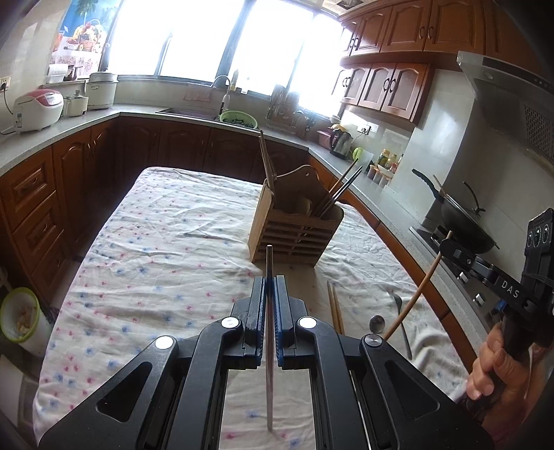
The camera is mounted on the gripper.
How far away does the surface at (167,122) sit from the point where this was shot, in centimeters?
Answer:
120.3 cm
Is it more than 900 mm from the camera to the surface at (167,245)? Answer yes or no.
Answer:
no
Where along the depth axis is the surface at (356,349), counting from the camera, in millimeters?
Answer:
62 mm
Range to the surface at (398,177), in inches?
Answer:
40.6 in
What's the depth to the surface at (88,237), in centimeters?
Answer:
101.6 cm
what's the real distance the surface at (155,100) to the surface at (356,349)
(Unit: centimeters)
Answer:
215.0 cm
